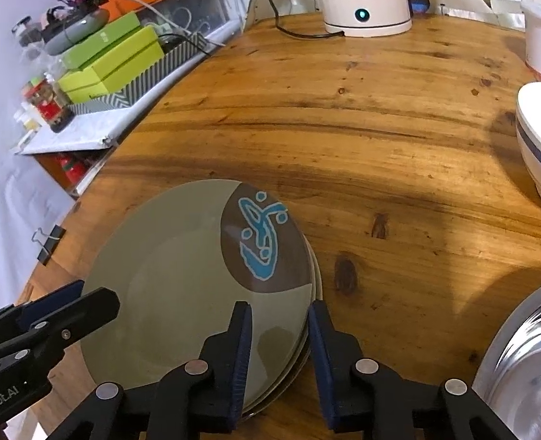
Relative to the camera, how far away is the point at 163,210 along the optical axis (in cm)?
17.8

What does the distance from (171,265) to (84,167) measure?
940 millimetres

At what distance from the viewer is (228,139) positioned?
10.82 inches

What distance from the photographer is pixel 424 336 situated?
0.419 feet

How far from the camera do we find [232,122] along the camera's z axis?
0.292 m

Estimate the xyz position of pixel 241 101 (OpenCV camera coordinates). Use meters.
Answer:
(-0.033, -0.134, 0.315)

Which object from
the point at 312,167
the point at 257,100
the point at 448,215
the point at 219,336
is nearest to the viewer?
the point at 219,336

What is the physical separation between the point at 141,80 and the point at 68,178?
0.705m

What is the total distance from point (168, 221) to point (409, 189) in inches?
6.21

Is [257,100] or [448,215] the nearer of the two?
[448,215]

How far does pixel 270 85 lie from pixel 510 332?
1.070ft

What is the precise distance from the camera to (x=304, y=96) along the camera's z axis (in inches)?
11.23

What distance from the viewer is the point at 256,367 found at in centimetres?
12.0

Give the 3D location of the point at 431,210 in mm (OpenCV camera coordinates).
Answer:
(102, -7, 169)

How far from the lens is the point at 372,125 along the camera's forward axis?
9.05 inches

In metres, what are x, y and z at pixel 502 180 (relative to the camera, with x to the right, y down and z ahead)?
(0.166, -0.030, 0.162)

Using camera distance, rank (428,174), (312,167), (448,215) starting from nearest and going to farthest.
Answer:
1. (448,215)
2. (428,174)
3. (312,167)

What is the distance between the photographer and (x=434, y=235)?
15.8 cm

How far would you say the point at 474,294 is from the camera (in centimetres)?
13.0

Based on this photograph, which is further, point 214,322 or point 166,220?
point 166,220

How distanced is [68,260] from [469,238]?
1.127 feet

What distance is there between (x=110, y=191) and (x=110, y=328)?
0.643 ft

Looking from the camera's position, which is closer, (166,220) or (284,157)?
(166,220)
